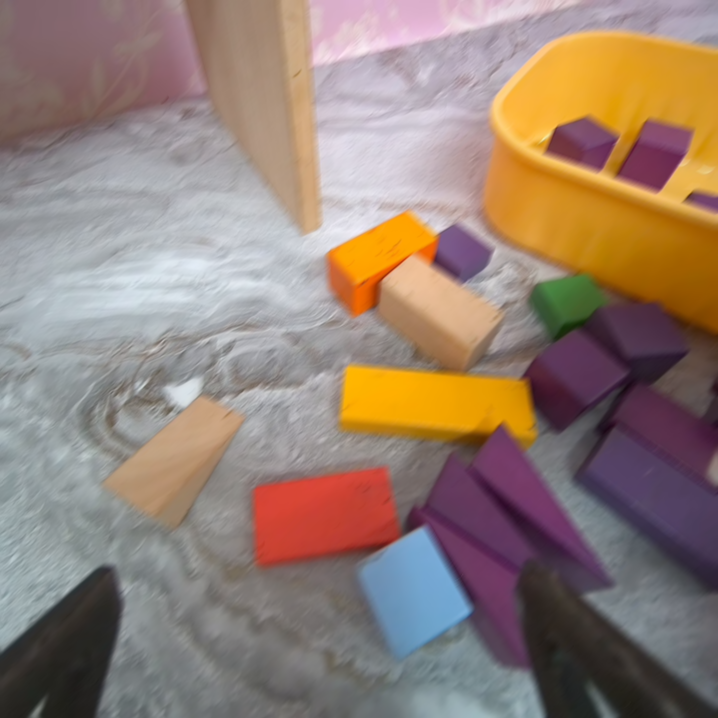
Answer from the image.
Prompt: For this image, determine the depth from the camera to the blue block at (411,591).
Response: approx. 5.6 inches

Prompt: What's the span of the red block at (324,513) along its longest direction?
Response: approx. 2.3 inches

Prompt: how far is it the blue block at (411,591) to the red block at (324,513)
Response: approx. 1.8 inches

